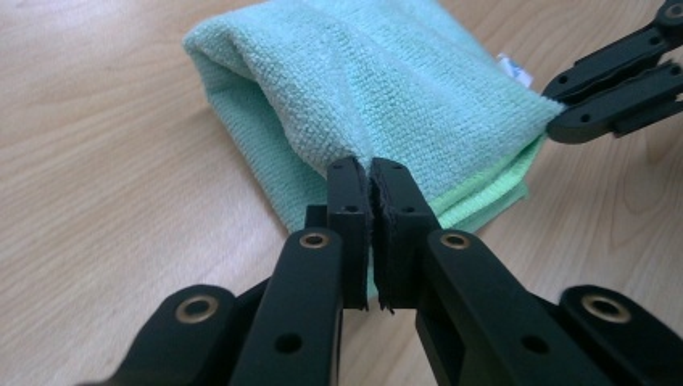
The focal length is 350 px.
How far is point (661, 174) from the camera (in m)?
0.201
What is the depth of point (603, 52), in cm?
12.7
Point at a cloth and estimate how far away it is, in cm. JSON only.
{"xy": [360, 78], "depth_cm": 11.9}
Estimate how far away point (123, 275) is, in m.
0.127
